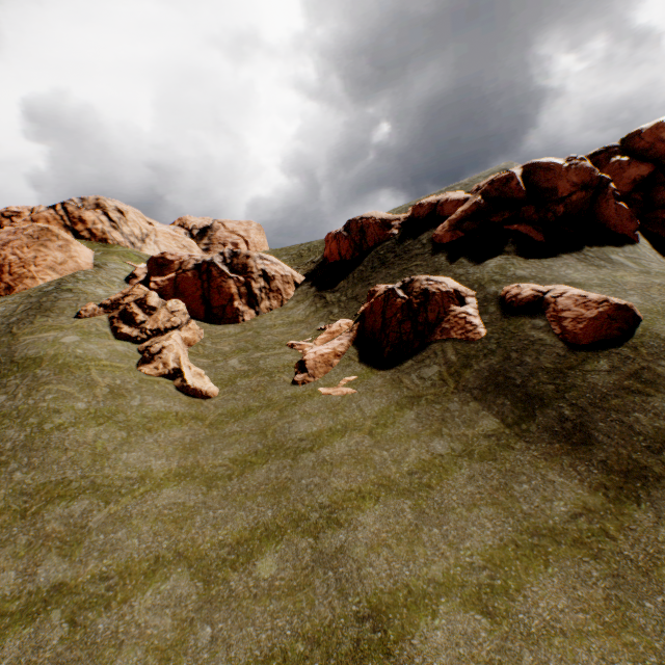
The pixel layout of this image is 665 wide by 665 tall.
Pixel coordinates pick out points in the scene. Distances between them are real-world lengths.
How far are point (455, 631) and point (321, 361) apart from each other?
39.2 ft

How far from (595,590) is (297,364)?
14051 millimetres

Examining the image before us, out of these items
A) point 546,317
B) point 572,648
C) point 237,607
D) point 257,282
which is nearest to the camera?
point 572,648

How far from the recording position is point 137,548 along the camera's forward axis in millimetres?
9469

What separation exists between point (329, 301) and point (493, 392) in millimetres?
14708

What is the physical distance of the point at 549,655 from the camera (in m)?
6.48

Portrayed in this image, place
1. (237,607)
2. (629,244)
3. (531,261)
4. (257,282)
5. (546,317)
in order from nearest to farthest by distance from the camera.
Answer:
(237,607), (546,317), (531,261), (629,244), (257,282)

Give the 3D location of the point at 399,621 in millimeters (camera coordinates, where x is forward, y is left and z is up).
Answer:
(7133, -1438, -6208)

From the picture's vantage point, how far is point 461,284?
715 inches

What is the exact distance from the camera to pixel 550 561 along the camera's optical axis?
26.1ft

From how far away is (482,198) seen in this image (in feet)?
71.5

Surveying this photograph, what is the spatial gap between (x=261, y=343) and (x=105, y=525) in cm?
1277

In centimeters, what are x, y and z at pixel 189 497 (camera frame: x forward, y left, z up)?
(1102, 474, -546)

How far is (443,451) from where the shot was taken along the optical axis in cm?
1135

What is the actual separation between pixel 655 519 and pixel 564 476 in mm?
1931

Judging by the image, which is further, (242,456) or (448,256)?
(448,256)

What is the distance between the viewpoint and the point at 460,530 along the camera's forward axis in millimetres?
8914

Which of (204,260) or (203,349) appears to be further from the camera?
(204,260)

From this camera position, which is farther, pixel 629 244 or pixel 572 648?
pixel 629 244

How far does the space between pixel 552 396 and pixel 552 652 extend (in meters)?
7.18

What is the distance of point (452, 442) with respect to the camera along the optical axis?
11633 mm

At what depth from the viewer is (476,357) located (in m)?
14.2

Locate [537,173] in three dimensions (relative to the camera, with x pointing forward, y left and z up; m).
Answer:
(21.19, -13.08, 10.16)
